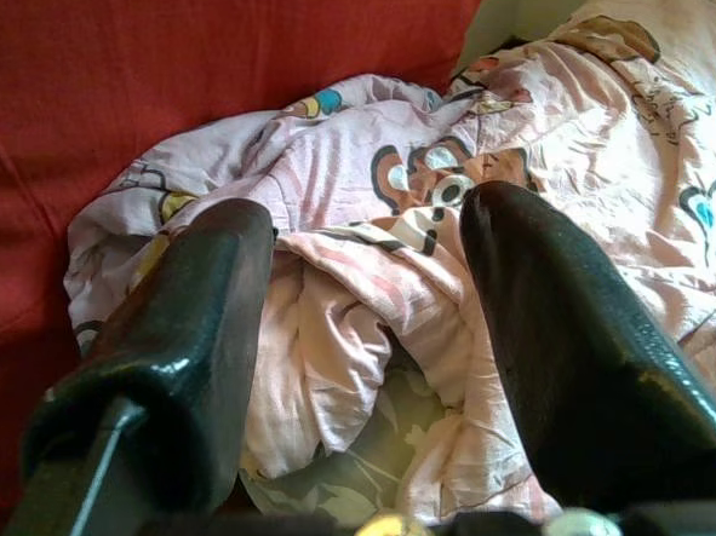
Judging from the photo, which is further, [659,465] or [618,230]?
[618,230]

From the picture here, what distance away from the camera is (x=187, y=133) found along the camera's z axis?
49.8 centimetres

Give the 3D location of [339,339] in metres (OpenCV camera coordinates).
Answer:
(-0.013, 0.051, 0.345)

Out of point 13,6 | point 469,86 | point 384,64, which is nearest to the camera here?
point 13,6

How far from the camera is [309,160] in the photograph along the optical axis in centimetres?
47.3

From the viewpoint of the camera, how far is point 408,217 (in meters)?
0.422

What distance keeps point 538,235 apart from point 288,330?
0.995 ft

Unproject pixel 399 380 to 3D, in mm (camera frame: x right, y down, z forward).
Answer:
(34, 96, 408)

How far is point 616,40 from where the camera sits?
79.1cm

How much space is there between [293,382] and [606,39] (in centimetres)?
79.0

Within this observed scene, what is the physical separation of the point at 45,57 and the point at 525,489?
449mm

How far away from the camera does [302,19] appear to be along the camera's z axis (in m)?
0.482

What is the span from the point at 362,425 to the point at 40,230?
34.0 cm

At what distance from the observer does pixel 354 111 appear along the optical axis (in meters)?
0.583

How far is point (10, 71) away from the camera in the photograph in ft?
1.072

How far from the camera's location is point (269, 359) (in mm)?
347

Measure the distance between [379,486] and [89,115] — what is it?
0.377 meters

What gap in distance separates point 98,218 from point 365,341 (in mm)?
288

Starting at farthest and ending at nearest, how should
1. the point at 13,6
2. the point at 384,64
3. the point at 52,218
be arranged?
the point at 384,64 > the point at 52,218 > the point at 13,6

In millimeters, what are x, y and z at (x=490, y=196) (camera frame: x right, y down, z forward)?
(23, -13, 85)

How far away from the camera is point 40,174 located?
400mm

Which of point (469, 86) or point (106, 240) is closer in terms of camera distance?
point (106, 240)

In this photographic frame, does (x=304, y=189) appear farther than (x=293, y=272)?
Yes
